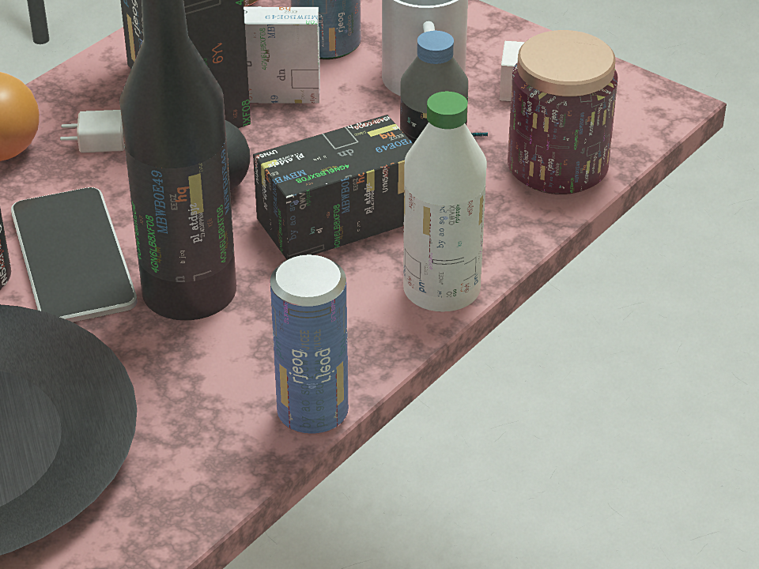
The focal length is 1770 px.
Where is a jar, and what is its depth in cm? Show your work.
Position in the image: (562, 111)
Edge pixels: (556, 194), (568, 30)
Size in the image = √((568 - 556)² + (194 - 30)²) = 164 px
Real size ≈ 13.8 cm
Depth = focal length · real size / size in the image = 1770 · 13.8 / 164 = 148.9 cm
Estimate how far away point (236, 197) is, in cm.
151.5
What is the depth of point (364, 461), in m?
2.287
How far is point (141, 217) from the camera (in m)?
1.343
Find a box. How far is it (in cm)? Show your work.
Position in the image: (283, 54)
Edge pixels: (282, 7), (282, 103)
Size in the image = 103 - 7 = 96 px
Real size ≈ 9.0 cm
Depth = focal length · real size / size in the image = 1770 · 9.0 / 96 = 165.9 cm
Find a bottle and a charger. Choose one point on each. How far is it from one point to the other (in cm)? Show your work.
Bottle: pixel (443, 209), depth ≈ 133.7 cm
Charger: pixel (97, 131), depth ≈ 154.8 cm
Offset across the image ≈ 30.5 cm
Depth offset = 154.8 - 133.7 = 21.1 cm
Straight-line distance = √(offset across the image² + depth offset²) = √(30.5² + 21.1²) = 37.1 cm
